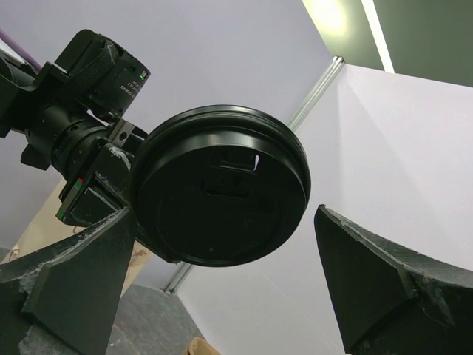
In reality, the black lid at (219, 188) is 8.3 centimetres wide.
